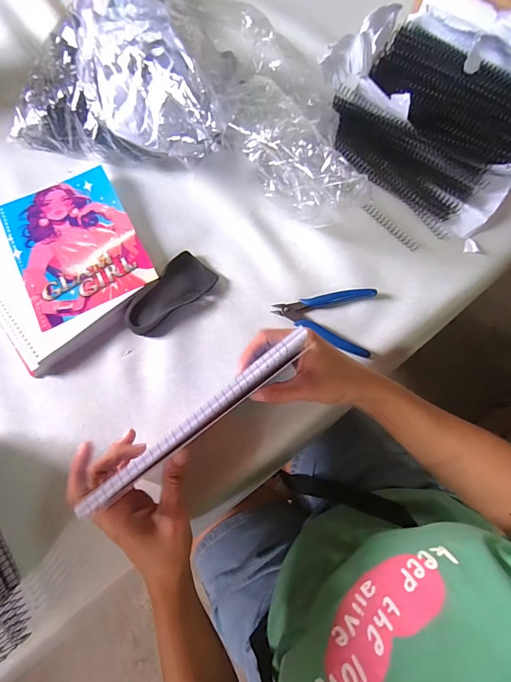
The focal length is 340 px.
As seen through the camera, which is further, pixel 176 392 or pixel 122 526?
pixel 176 392

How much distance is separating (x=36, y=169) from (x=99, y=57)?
22.1 cm

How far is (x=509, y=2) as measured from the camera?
0.416 metres

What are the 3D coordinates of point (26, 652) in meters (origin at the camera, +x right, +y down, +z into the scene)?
(-0.191, 0.259, 0.285)

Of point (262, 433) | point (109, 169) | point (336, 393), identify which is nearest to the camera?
point (336, 393)

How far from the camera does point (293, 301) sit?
42.1 centimetres

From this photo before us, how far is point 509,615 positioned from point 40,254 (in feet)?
1.743

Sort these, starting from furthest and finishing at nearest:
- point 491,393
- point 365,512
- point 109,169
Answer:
point 491,393, point 109,169, point 365,512

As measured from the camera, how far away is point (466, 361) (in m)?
1.142

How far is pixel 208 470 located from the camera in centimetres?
34.8

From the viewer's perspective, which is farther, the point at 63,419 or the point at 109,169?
the point at 109,169

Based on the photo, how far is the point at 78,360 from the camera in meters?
0.403

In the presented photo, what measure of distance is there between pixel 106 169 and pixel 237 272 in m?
0.250

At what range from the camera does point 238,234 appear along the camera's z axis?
45.5cm

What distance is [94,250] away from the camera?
42.5cm

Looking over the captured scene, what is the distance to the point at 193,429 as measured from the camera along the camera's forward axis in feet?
0.786

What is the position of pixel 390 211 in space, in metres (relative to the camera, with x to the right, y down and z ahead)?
(0.179, -0.171, 0.453)

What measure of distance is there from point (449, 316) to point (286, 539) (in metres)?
0.367

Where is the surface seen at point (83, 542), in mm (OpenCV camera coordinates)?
(-170, 199, 338)

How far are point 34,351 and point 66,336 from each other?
36 mm

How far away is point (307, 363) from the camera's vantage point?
313 millimetres

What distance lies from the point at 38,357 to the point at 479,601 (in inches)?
17.20

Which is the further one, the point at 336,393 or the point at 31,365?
the point at 31,365
